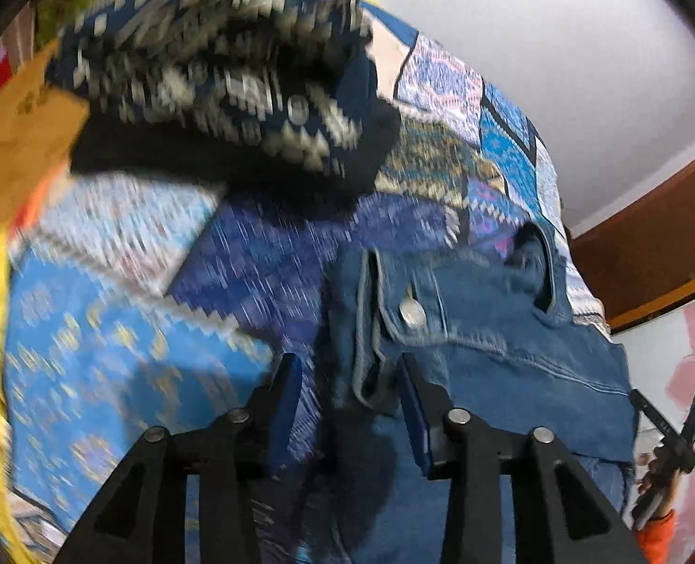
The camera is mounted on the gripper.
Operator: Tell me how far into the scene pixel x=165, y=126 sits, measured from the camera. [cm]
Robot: 12.9 cm
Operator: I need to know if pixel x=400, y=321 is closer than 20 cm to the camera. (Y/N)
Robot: Y
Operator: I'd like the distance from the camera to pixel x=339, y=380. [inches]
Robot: 5.7 in
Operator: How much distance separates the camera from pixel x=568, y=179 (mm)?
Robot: 1401 mm
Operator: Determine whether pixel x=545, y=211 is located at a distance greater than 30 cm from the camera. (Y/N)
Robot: Y
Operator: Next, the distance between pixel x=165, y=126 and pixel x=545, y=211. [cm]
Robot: 66.2 cm
